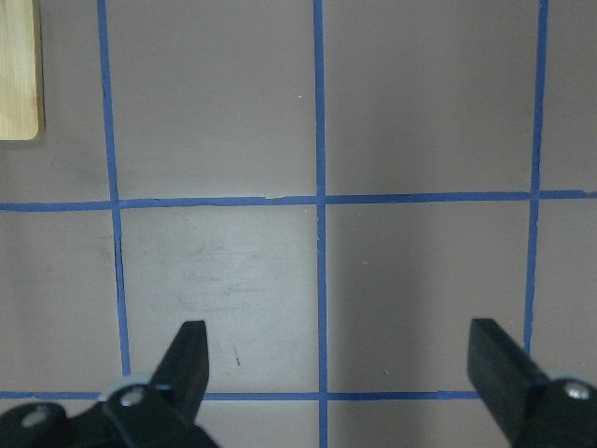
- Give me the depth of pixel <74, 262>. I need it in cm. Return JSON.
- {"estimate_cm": 52.5}
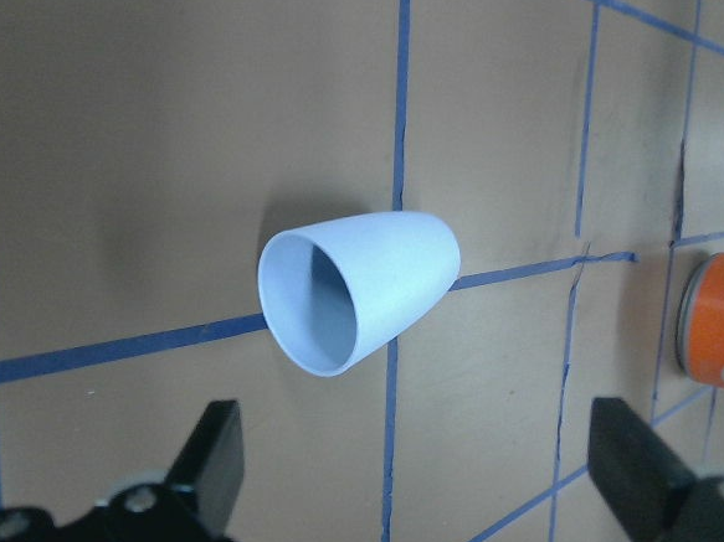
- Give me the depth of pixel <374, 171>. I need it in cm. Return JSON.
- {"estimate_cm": 37.9}
